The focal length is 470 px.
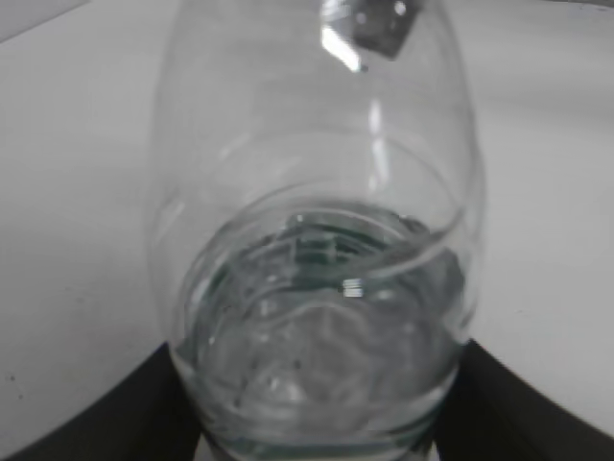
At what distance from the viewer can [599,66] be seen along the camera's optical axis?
40.1 centimetres

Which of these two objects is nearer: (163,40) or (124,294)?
(124,294)

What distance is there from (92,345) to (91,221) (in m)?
0.082

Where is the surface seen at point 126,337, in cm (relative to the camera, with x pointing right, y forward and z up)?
(-7.4, 19.6, -5.0)

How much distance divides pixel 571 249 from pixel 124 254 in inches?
8.64

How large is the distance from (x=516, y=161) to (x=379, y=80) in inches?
5.24

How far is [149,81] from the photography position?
1.257ft

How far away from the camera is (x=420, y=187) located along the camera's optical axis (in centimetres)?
27.2

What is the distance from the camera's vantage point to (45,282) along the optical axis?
0.219m

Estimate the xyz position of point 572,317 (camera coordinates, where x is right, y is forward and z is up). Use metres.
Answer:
(0.113, 0.202, -0.044)

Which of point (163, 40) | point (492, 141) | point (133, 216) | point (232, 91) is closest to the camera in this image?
point (133, 216)

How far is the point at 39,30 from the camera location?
1.566 ft

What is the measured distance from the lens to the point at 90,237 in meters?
0.243

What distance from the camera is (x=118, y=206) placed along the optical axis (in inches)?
10.29

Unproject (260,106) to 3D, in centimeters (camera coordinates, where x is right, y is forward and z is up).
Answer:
(-3.4, 34.7, 8.0)

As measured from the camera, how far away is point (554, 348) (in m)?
0.191

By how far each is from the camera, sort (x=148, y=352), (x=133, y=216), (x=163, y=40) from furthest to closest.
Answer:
(x=163, y=40)
(x=133, y=216)
(x=148, y=352)

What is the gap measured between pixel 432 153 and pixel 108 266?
0.199 metres

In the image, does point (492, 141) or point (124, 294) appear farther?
point (492, 141)

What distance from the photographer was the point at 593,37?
0.452 meters

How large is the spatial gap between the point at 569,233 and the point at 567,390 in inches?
3.68

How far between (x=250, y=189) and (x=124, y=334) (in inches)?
4.25

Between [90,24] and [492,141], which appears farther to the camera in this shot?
[90,24]
